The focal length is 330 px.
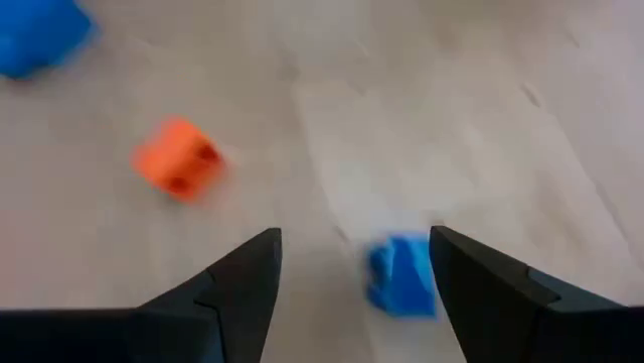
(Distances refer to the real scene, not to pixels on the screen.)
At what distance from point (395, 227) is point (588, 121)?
0.129 m

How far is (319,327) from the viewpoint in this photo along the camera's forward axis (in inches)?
6.02

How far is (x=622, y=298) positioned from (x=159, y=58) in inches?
10.97

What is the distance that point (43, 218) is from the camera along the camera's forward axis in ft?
0.547

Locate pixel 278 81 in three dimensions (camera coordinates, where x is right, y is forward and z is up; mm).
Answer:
(-27, 191, 59)

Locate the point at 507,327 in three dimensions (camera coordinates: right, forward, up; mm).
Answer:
(38, 66, -30)

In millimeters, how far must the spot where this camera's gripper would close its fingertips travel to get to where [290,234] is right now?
63

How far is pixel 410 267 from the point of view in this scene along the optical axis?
13.0 cm

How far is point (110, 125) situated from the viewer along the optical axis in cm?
18.2

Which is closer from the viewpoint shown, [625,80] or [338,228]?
[338,228]

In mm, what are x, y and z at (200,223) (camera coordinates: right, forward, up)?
(-63, 167, -21)

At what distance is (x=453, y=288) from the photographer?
0.286ft

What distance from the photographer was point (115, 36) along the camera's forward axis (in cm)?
19.9

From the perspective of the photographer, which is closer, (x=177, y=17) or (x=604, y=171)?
(x=604, y=171)

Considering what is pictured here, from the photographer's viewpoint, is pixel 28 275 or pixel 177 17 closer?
pixel 28 275

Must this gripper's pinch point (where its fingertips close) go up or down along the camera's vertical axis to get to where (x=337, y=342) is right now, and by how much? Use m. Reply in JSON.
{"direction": "down", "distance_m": 0.055}

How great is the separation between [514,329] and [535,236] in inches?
4.85

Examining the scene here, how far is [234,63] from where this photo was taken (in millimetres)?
194

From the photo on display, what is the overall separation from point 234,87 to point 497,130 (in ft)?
0.497

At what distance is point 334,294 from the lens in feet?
0.515

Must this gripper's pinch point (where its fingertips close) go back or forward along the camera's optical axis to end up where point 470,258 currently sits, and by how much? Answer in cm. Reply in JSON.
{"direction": "back", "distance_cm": 2.9}

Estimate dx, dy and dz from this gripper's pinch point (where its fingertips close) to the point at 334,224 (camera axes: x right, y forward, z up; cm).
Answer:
(-0.5, 5.8, -0.3)

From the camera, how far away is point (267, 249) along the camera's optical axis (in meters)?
0.087

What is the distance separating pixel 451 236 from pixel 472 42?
15.4 centimetres
